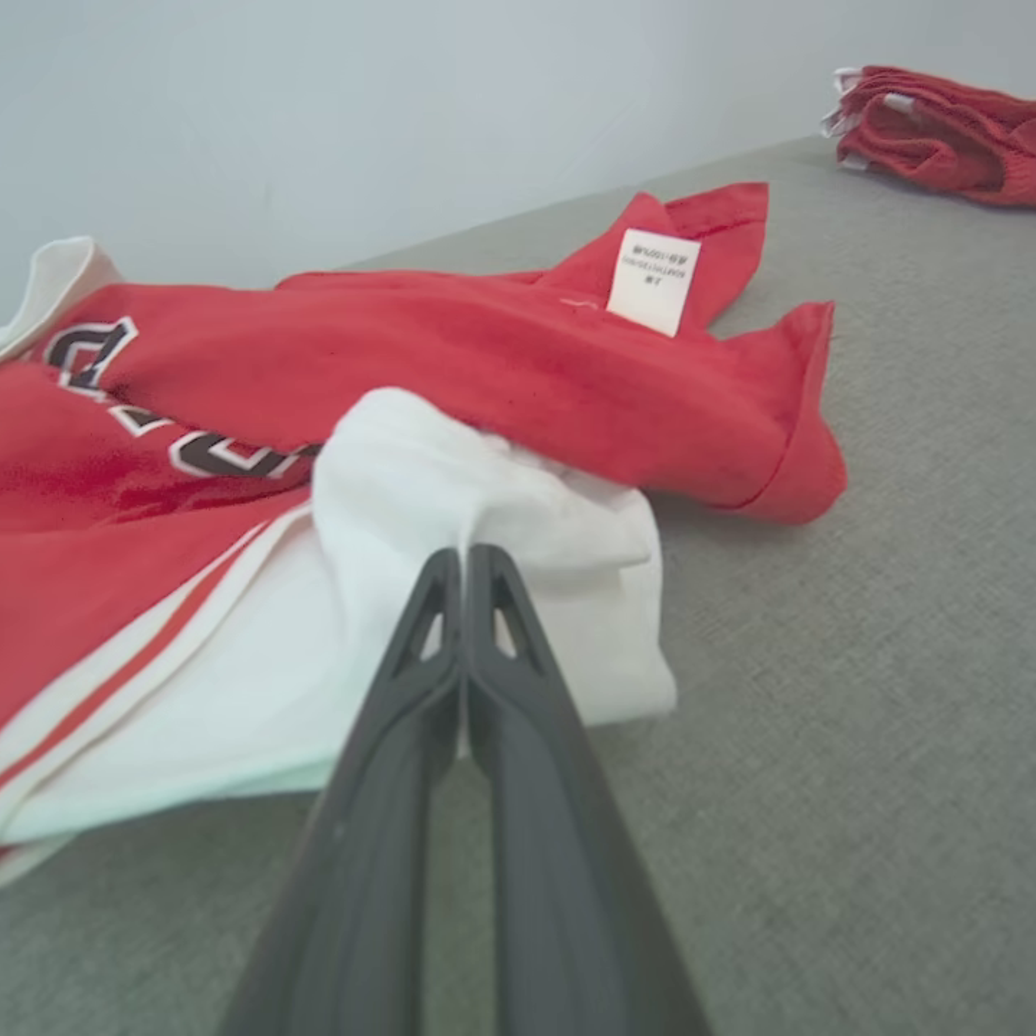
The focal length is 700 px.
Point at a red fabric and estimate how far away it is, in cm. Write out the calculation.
Location: (996, 148)
Edge pixels: (1000, 204), (1007, 95)
Apparent size = sqrt((1007 - 1000)^2 + (204 - 95)^2) = 109 px
True size: about 5.5 cm
Depth = focal length * true size / apparent size = 700 * 5.5 / 109 = 35.3 cm
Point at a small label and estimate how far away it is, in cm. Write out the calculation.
Location: (658, 261)
Edge pixels: (615, 270), (688, 290)
Apparent size = sqrt((688 - 615)^2 + (290 - 270)^2) = 76 px
True size: about 2.5 cm
Depth = focal length * true size / apparent size = 700 * 2.5 / 76 = 23.0 cm
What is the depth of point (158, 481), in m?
0.195
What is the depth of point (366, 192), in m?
0.517
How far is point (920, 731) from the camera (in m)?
0.158
